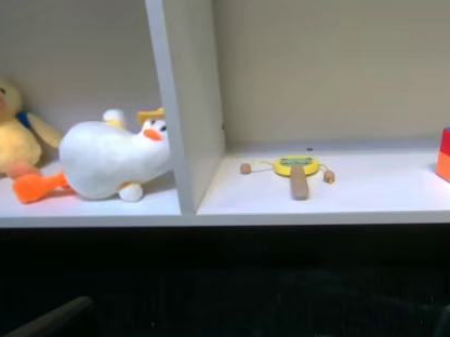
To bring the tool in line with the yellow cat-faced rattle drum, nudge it right.
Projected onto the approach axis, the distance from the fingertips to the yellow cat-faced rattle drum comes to 0.27 meters.
